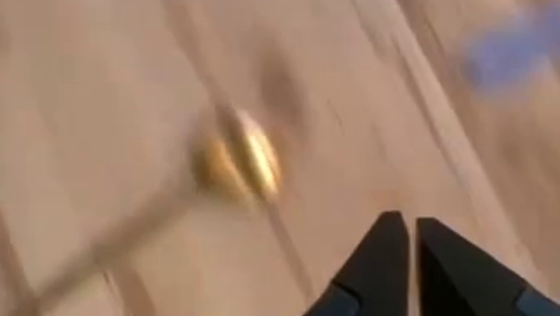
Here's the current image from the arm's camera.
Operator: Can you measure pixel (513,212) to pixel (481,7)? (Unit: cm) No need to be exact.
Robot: 9 centimetres
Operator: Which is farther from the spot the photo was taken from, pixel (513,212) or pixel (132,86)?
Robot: pixel (132,86)
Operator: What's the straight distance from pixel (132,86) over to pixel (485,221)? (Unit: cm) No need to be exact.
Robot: 17 centimetres
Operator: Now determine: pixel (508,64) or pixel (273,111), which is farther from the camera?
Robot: pixel (273,111)
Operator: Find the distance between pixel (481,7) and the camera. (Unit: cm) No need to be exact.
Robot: 22 centimetres
